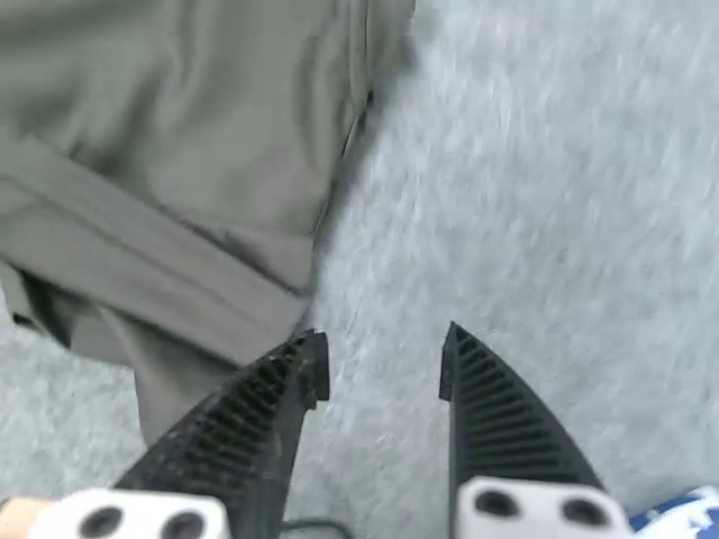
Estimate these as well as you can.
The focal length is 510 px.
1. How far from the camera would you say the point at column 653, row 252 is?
0.263 m
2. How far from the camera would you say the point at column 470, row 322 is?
0.243 m
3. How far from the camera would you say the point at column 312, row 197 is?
0.220 m
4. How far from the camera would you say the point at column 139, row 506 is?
0.073 m
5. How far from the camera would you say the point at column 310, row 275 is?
0.224 m
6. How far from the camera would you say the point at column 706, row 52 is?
0.258 m
